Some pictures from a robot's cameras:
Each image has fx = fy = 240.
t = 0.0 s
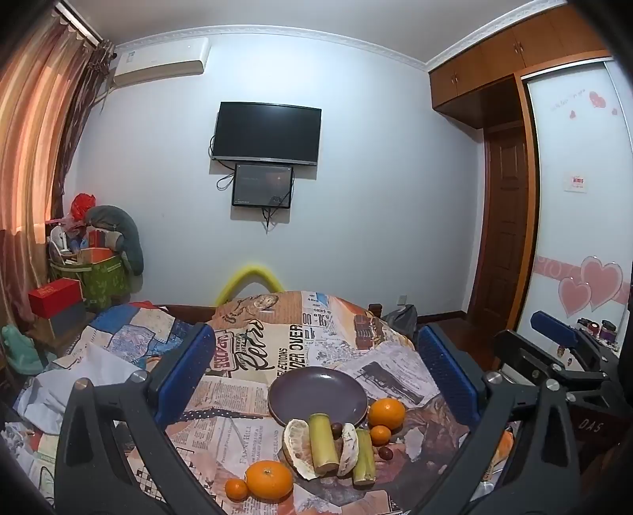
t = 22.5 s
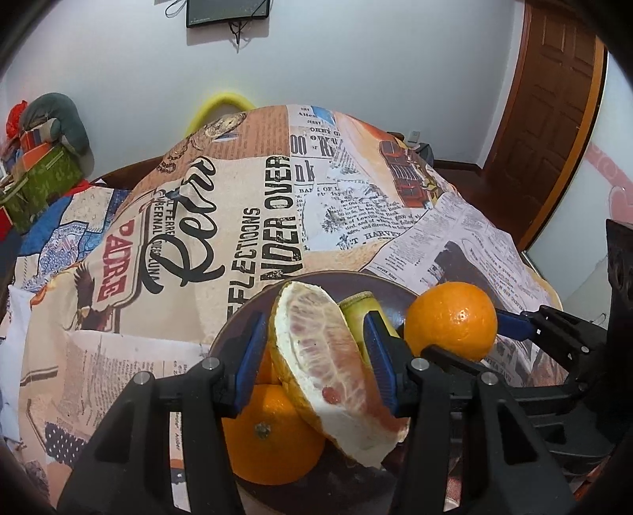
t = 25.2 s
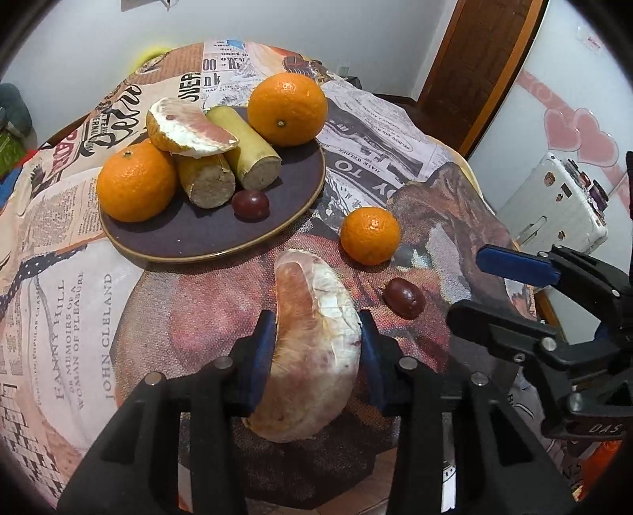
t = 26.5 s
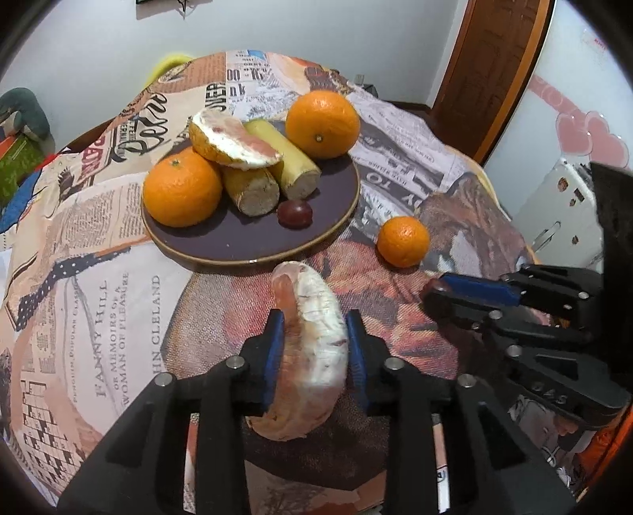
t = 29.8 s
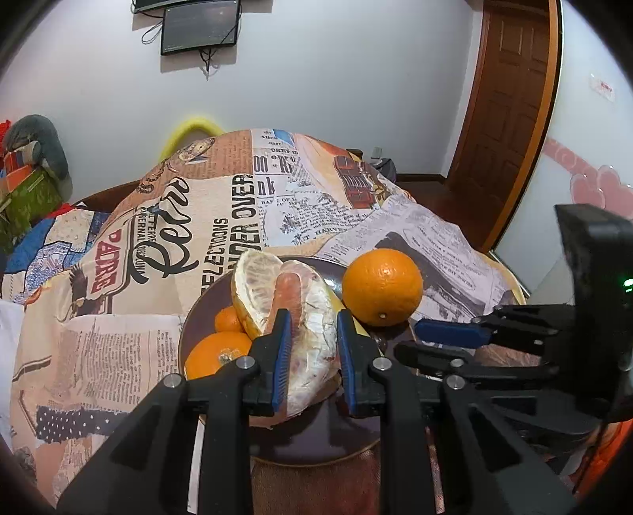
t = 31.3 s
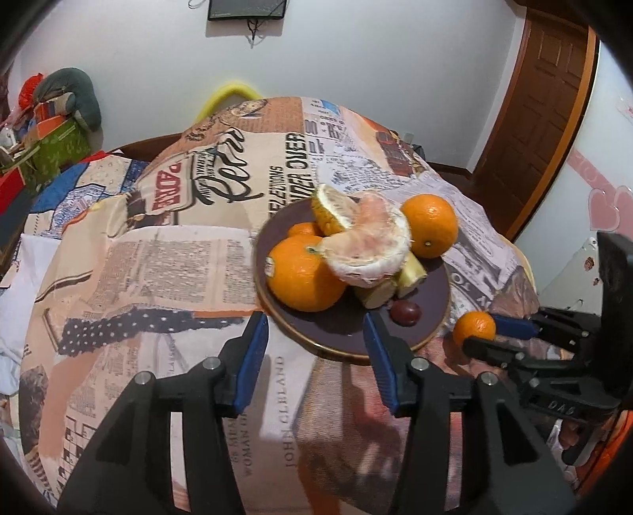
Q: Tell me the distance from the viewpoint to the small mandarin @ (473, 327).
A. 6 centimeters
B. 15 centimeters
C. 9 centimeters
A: B
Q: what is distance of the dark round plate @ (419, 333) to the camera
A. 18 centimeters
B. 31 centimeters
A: A
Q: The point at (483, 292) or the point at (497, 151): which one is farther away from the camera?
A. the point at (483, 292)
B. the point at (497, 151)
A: B
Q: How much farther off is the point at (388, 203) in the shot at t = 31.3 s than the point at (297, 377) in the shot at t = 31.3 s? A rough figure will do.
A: 4 centimeters.
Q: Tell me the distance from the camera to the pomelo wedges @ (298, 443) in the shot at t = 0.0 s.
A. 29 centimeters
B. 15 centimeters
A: A
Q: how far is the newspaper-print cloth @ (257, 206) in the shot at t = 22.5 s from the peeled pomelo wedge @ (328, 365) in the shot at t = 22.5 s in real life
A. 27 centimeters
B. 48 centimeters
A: A
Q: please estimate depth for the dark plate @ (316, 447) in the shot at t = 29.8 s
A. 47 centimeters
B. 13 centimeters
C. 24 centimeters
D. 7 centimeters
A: B
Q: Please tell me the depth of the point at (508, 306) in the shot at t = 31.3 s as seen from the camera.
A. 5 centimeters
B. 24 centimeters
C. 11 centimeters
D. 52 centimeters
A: B
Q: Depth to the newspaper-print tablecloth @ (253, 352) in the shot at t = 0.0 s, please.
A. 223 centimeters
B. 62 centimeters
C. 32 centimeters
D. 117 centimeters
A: B
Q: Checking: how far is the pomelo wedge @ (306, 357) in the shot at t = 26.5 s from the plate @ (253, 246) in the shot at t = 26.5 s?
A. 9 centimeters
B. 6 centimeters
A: A
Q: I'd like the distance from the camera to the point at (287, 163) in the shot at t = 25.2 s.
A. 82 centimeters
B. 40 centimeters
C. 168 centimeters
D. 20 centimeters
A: D
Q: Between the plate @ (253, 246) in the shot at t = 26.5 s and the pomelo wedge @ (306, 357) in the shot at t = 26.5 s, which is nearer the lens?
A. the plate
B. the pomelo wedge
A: B
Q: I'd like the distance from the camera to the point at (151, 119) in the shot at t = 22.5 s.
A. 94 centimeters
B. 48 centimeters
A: A
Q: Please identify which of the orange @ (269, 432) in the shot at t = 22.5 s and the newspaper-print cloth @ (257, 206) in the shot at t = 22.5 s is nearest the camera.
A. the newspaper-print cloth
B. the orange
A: B
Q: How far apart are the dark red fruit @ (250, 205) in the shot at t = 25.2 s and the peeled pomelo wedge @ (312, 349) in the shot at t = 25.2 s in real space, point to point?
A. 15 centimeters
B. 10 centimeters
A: B
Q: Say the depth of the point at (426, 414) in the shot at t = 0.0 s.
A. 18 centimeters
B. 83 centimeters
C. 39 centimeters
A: C
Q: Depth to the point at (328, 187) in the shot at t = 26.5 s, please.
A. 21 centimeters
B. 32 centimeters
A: A
